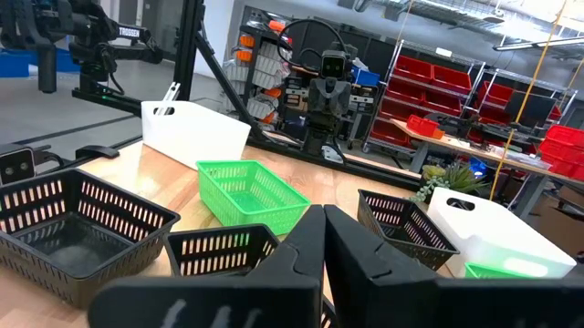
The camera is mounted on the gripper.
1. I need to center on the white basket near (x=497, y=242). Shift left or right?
Right.
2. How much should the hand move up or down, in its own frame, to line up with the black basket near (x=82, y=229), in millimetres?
119 millimetres down.
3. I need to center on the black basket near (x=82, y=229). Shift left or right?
Left.
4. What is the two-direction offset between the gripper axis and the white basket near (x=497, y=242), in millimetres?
252 millimetres right / 169 millimetres down.
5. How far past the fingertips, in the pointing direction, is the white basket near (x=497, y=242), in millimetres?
224 millimetres.
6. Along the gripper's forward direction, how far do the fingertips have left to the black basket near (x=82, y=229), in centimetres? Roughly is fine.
18 centimetres.
